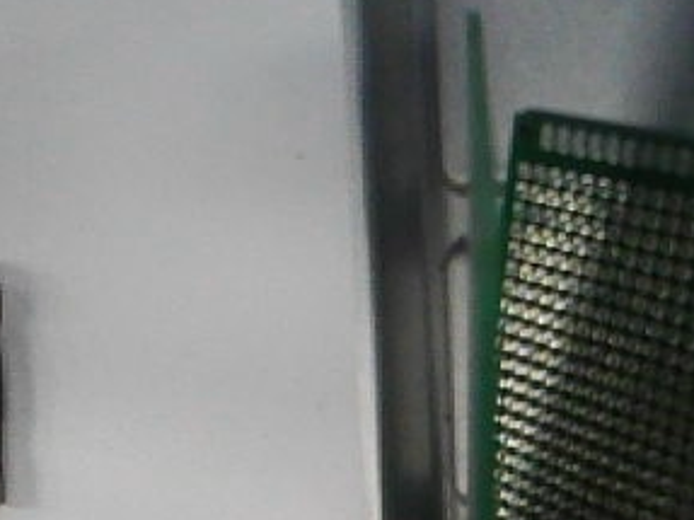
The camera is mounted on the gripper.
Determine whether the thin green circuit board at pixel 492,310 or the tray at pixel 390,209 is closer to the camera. The thin green circuit board.
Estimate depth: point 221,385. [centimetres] 21.2 cm.
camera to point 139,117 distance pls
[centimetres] 22.6 cm.
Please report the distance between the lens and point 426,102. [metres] 0.166 m.
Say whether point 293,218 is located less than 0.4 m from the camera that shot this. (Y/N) Y.
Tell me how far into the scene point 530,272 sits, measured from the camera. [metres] 0.153 m.
